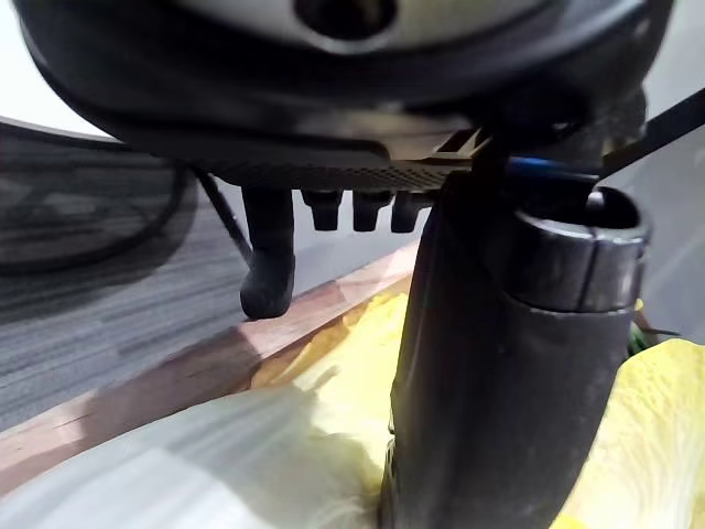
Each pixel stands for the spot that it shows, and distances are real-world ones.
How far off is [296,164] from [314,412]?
11.7 cm

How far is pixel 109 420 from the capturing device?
133mm

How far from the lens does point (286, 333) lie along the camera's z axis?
0.558 feet

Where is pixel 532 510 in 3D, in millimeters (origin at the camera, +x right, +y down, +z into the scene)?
(28, 38, 55)

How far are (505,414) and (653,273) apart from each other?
0.61m

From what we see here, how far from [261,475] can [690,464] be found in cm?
21.8

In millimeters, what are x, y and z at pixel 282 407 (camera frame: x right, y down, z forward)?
(-36, 55, 146)

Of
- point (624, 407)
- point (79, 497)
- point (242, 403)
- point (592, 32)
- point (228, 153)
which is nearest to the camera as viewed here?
point (592, 32)

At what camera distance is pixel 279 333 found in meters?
0.17

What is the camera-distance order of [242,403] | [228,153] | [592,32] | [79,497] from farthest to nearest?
[242,403] → [79,497] → [228,153] → [592,32]

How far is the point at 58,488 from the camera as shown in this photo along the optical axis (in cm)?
10.9

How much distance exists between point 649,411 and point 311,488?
19.4cm

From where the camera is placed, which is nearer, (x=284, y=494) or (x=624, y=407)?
(x=284, y=494)

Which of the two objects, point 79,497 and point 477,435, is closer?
point 477,435

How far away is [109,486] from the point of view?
0.11 metres

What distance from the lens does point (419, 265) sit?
0.06 m

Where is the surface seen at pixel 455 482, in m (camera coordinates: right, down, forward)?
(0.015, 0.032, 0.054)

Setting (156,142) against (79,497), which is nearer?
(156,142)

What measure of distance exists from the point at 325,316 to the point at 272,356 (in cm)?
3.4

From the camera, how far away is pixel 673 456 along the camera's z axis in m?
0.17

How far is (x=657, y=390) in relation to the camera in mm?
190

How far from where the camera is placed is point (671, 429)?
0.586ft

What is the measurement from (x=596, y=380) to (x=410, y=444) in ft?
0.11
